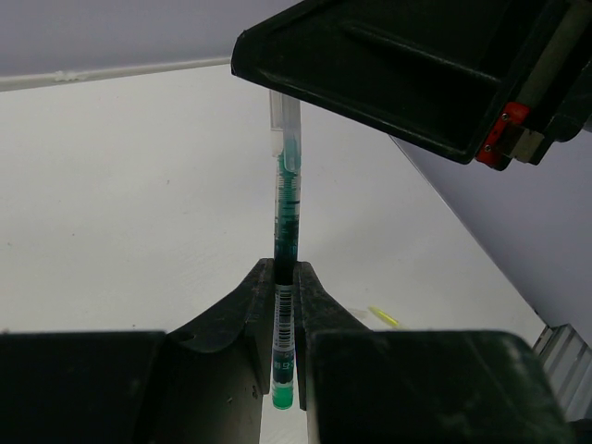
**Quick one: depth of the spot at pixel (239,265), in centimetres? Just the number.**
46.1

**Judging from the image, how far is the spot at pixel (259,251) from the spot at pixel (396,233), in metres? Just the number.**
0.249

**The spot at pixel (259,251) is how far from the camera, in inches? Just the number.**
19.0

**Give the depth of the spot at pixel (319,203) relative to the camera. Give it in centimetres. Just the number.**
56.8

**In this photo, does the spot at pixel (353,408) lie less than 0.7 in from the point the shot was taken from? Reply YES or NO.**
NO

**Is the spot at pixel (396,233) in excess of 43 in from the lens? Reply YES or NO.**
NO

